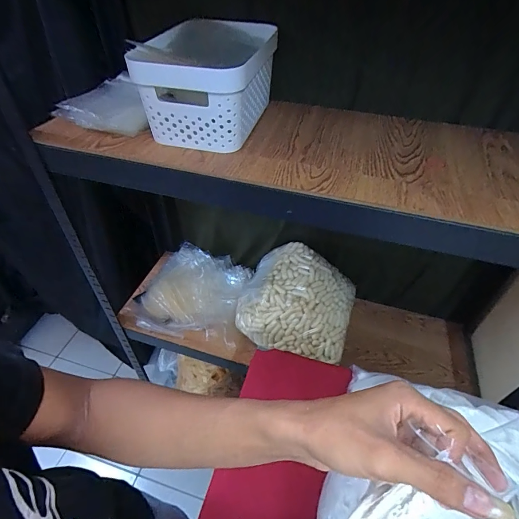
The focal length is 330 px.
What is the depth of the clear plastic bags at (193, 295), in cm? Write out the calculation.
Opposite edges: (133, 311), (239, 335)
Actual span ≈ 29.3 cm
Apparent span = √((239 − 133)² + (335 − 311)²) = 109 px
Distance = focal length × actual span ÷ apparent span = 330 × 29.3 ÷ 109 = 88.7 cm
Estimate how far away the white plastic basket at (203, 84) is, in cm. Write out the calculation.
Opposite edges: (125, 63), (273, 63)
Actual span ≈ 24.2 cm
Apparent span = 273 − 125 = 148 px
Distance = focal length × actual span ÷ apparent span = 330 × 24.2 ÷ 148 = 54.0 cm
